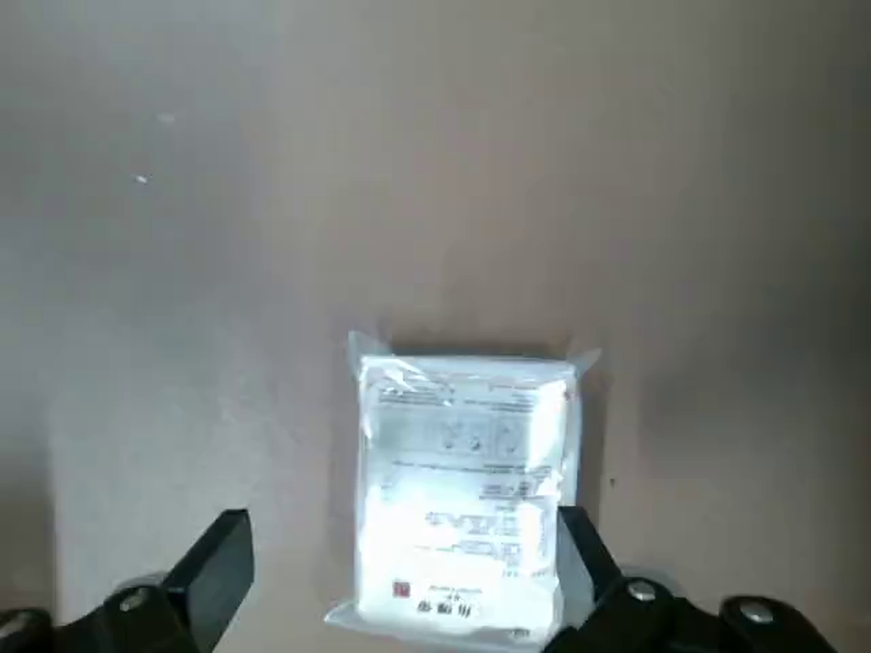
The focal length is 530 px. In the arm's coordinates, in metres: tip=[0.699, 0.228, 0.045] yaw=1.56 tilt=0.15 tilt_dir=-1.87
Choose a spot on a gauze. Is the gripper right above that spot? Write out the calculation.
Gauze: at (463, 464)
Where the gripper would land: (423, 482)
Offset right in the picture ≈ 0.014 m
Offset up in the picture ≈ 0.007 m
Picture right, in the arm's axes = (cos(yaw), sin(yaw)) = (cos(1.56), sin(1.56)) = (0.011, 1.000)
Picture up, in the arm's axes = (-sin(yaw), cos(yaw)) = (-1.000, 0.011)
Move = offset right × picture right + offset up × picture up = 0.014 × (0.011, 1.000) + 0.007 × (-1.000, 0.011) = (-0.007, 0.014) m
New position = tip + move = (0.699, 0.228) + (-0.007, 0.014) = (0.692, 0.242) m
Length of the move = √((-0.007)² + 0.014²) = 0.016 m
Lined up (within 0.02 m)? 0.016 < 0.02, so yes
